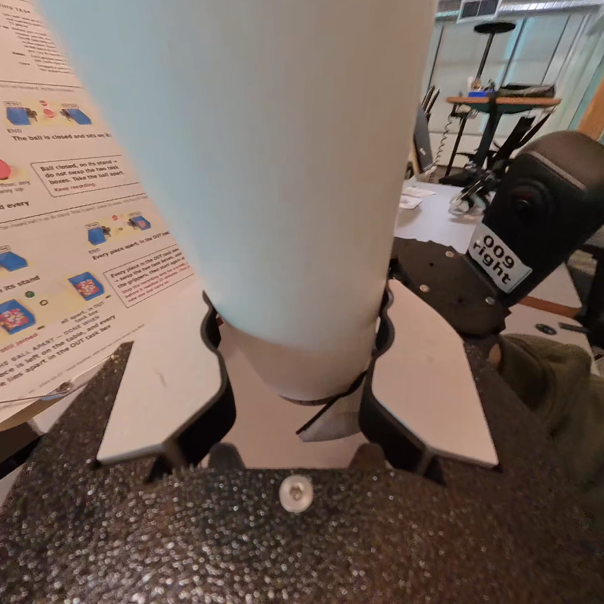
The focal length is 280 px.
Q: Given the printed instruction sheet located at (38, 221) and the spot at (382, 363), return the one closer to the camera.
A. the spot at (382, 363)
B. the printed instruction sheet located at (38, 221)
A: A. the spot at (382, 363)
Q: What's the z-distance of the spot at (334, 448) from the camera?
A. 19 in
B. 13 in
C. 38 in
D. 26 in
A: B. 13 in
Q: Which is closer: the white bottle located at (254, 149), the olive sleeve located at (559, 383)?
A. the white bottle
B. the olive sleeve
A: A. the white bottle
Q: Who's closer to the camera, the spot at (31, 422) or the spot at (299, 488)?
A. the spot at (299, 488)
B. the spot at (31, 422)
A: A. the spot at (299, 488)
Q: Work out how far the spot at (454, 280) is from the camera's viewpoint.
A. 5 in
B. 7 in
A: B. 7 in
Q: Which is further off, the spot at (296, 120) or the spot at (133, 193)?
A. the spot at (133, 193)
B. the spot at (296, 120)
A: A. the spot at (133, 193)
